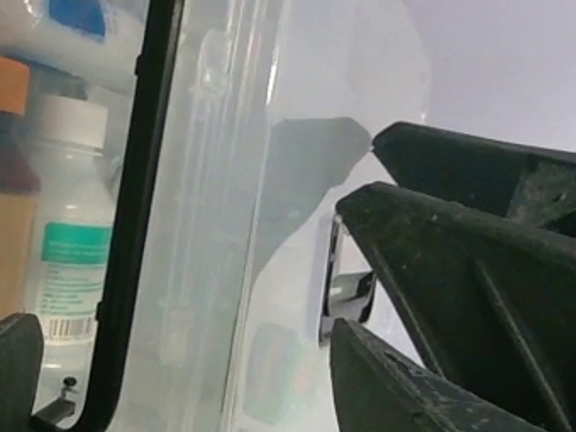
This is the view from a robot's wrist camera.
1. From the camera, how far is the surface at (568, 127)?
77.8 cm.
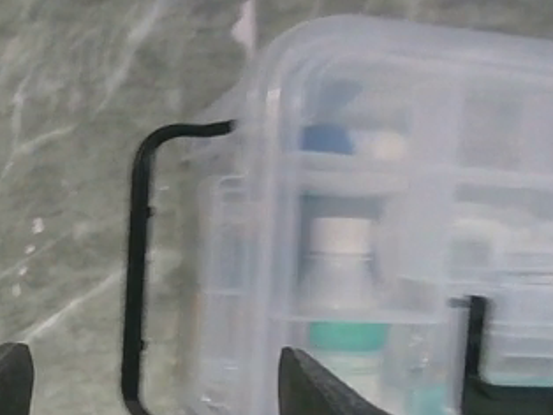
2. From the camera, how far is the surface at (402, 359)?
21.6 cm.
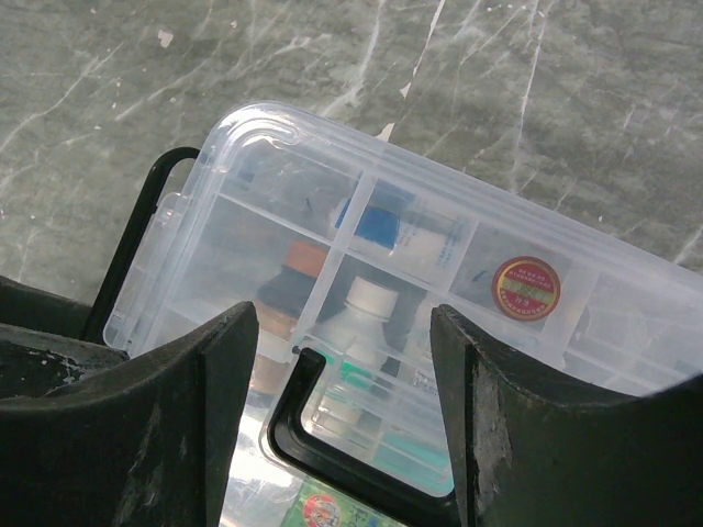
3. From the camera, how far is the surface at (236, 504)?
16.7 cm.
